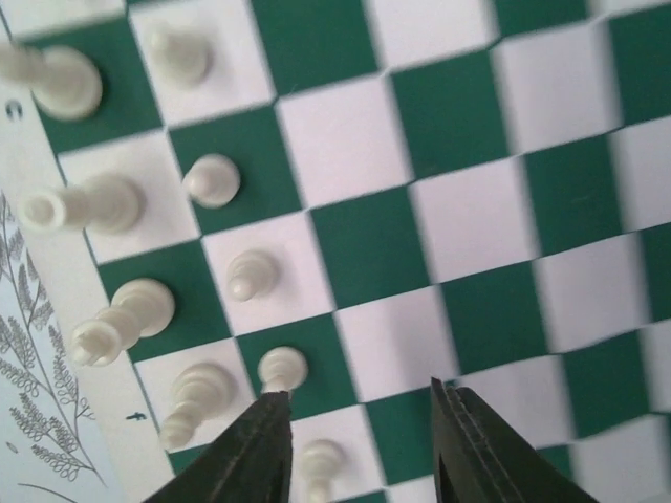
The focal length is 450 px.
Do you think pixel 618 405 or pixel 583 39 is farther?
pixel 618 405

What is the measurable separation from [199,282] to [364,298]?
5.7 centimetres

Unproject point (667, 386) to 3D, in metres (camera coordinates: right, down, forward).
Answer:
(0.129, 0.052, 0.165)

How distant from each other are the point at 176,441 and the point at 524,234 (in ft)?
0.430

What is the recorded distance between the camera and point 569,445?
16.9 cm

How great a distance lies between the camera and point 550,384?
0.165 metres

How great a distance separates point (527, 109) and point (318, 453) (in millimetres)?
145

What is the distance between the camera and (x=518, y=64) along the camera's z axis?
0.147m

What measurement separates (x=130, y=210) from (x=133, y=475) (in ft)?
0.326

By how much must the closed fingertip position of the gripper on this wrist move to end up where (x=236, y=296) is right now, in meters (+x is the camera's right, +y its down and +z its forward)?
(-0.039, -0.020, 0.052)

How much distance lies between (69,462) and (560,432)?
18.6 centimetres

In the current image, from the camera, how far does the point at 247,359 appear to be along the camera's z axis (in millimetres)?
163

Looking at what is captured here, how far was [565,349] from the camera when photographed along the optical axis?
0.162 m

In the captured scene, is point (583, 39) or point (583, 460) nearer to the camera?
point (583, 39)

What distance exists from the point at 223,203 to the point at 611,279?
0.461ft

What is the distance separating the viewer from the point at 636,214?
154 millimetres

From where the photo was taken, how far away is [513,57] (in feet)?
0.480

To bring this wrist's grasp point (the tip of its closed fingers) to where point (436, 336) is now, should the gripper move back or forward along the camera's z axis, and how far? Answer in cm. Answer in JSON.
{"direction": "forward", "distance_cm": 6.7}

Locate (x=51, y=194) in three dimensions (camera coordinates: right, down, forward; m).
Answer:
(-0.071, -0.014, 0.117)

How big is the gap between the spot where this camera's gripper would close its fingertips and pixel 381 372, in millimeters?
70

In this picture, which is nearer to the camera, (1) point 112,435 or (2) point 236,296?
(2) point 236,296

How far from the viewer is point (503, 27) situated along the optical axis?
145 mm

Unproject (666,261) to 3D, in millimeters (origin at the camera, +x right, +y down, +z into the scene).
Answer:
(122, 4, 157)

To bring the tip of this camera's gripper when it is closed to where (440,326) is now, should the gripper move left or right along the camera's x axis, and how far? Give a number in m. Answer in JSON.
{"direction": "right", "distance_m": 0.031}

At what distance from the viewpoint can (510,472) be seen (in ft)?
0.195
